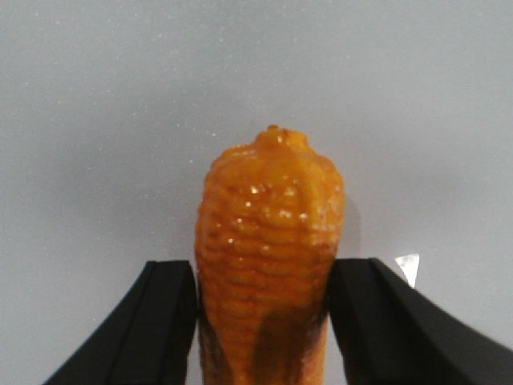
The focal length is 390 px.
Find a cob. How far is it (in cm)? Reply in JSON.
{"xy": [268, 216], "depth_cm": 9.7}
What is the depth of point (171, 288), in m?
0.096
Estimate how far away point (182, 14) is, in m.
0.146
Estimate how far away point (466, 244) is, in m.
0.145
